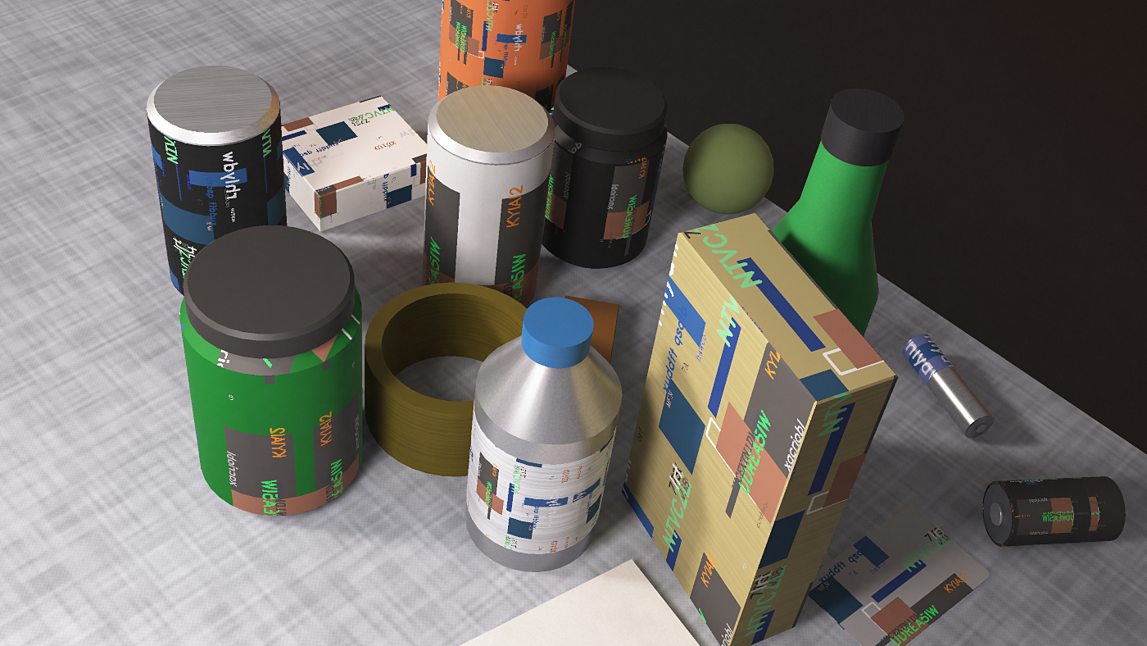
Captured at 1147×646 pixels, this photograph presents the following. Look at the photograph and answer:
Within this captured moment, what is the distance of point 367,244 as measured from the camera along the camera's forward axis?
2.582ft

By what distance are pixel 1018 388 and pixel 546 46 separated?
33.4 cm

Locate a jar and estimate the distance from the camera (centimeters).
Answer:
(604, 166), 73.2 centimeters

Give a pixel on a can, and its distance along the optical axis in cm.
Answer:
(215, 158), 65.8 cm

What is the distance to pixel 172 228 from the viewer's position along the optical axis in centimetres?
70.1

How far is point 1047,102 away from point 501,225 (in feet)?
5.464

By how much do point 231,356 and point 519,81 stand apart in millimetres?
271

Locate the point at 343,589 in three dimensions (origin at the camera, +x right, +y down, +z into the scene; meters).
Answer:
(-0.107, 0.124, 0.617)

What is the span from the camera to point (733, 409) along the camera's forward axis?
548 mm

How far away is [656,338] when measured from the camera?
1.951 ft

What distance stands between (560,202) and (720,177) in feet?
0.354

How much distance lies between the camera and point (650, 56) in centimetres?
209.3

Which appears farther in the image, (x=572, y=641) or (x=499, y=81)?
(x=499, y=81)

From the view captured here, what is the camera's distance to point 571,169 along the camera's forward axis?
74.1cm

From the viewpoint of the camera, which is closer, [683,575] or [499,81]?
[683,575]

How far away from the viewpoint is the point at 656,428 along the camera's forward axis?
0.619 meters

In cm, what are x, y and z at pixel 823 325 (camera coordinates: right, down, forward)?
(9.9, 0.1, 52.1)

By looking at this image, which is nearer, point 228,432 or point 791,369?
point 791,369

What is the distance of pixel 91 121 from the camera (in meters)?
0.840
